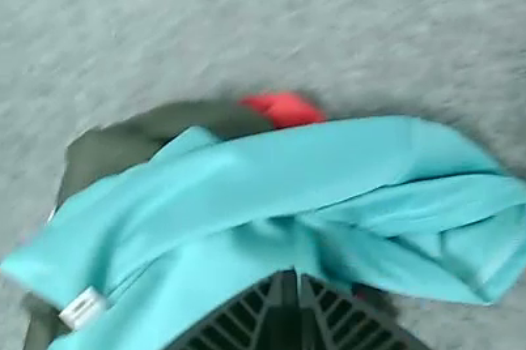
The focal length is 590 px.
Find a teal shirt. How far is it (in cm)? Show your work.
Location: (393, 204)
Edge pixels: (56, 307), (498, 164)
Size in pixels = sqrt((498 - 56)**2 + (307 - 164)**2) = 465 px
Real size ~ 20.7 cm
Depth = focal length * real size / size in pixels = 590 * 20.7 / 465 = 26.3 cm
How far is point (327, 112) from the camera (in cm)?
32.2
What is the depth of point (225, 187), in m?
0.253
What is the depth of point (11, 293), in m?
0.344
